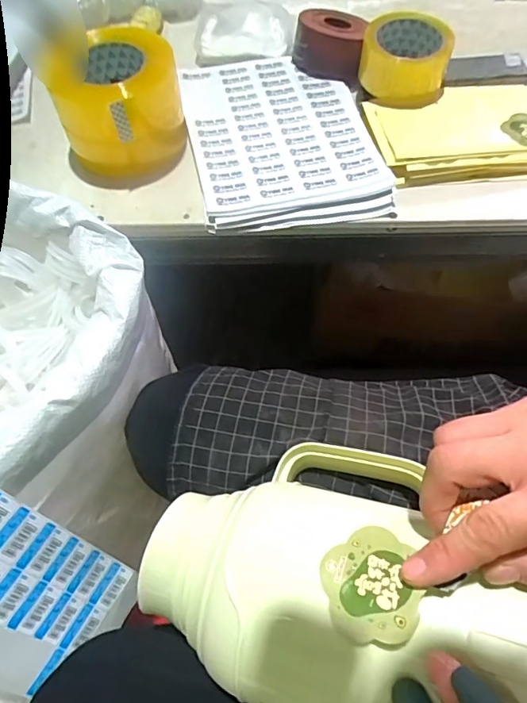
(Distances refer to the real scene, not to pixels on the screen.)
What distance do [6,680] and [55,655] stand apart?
0.036 m

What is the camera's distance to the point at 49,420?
1.084 ft

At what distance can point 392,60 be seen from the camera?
0.530 metres

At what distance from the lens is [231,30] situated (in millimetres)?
642

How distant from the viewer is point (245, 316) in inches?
40.82

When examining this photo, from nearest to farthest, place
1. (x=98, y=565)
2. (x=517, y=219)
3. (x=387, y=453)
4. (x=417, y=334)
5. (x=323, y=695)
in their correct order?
(x=323, y=695)
(x=387, y=453)
(x=98, y=565)
(x=517, y=219)
(x=417, y=334)

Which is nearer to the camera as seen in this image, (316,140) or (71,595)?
(71,595)

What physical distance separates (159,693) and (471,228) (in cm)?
50.8

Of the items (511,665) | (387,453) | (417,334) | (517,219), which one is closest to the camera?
(511,665)

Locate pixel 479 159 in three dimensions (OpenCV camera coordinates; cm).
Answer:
(23.9, -21.2, 51.3)

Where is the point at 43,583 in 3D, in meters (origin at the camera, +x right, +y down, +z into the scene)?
(-0.167, 0.176, 0.353)

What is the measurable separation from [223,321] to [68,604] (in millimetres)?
735

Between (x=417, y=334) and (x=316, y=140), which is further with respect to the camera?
(x=417, y=334)

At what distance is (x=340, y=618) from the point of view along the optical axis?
0.763ft

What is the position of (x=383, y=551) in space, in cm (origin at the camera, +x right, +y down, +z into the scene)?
(6.3, 10.5, 24.4)

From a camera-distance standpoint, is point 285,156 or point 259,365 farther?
point 259,365

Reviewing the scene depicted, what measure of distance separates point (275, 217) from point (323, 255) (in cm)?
8.3

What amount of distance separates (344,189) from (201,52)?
1.071 ft

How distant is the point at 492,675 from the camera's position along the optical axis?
0.211 m

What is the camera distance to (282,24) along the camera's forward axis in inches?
24.79

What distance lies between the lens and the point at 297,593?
0.242m

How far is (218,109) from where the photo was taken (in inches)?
22.74

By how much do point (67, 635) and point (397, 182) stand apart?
53.7cm
